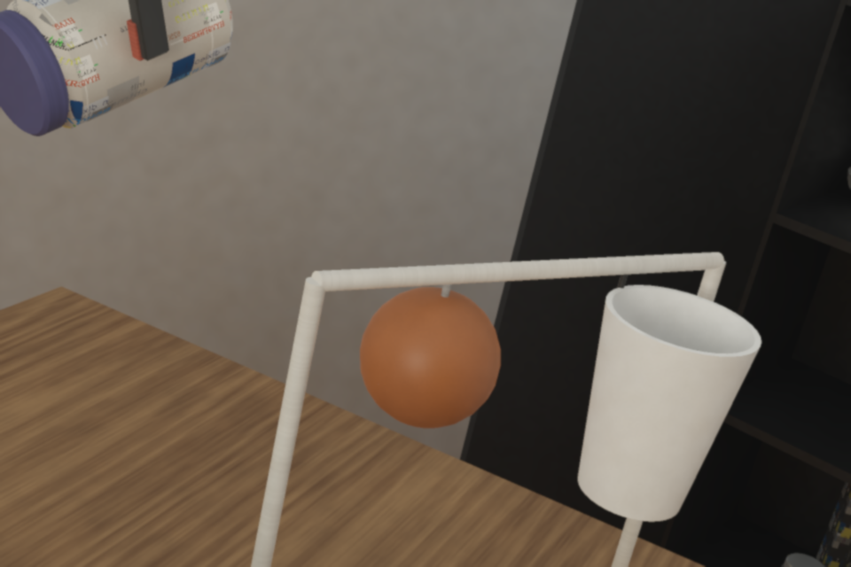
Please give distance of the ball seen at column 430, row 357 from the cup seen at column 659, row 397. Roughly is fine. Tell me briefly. Close to 116mm.
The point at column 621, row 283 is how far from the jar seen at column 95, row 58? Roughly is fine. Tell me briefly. Roughly 290mm in a straight line.
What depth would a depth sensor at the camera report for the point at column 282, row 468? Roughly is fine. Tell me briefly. 588mm, roughly.
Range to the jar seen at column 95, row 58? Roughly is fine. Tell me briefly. Roughly 663mm.
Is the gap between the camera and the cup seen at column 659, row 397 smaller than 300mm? No
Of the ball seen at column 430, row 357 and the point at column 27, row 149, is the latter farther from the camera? Yes
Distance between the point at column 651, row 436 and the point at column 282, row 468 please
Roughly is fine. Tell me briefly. roughly 178mm
